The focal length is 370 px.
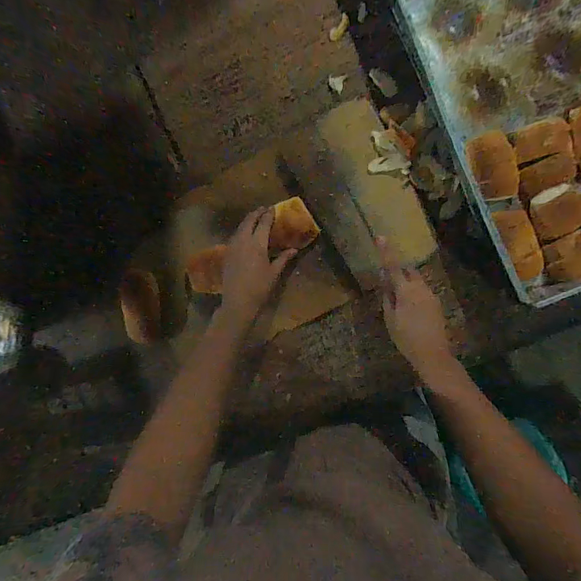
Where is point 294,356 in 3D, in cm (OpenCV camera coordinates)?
(0.6, 10.8, 60.7)

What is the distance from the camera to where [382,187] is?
57.0 centimetres

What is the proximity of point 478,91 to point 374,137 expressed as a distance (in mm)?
158

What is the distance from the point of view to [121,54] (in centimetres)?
54.1

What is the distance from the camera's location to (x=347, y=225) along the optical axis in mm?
583

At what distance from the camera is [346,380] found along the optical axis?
0.590 meters

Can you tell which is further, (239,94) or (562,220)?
(239,94)

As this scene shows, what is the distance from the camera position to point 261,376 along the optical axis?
60.6 cm

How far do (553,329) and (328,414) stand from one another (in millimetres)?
364

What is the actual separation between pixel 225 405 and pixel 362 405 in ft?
0.719

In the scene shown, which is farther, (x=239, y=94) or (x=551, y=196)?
(x=239, y=94)

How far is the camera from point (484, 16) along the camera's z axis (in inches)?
20.95

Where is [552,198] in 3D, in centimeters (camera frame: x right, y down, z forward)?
(35.7, -12.5, 50.4)

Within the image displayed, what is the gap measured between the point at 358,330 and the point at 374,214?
0.599 ft

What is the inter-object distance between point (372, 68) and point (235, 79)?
0.209 meters

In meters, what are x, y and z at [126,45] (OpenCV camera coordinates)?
(-0.240, -0.359, 0.542)

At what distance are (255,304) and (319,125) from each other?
29.8cm

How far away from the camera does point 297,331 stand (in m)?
0.603

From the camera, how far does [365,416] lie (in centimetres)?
57.7

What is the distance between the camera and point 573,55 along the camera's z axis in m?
0.527

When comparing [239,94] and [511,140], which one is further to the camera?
[239,94]
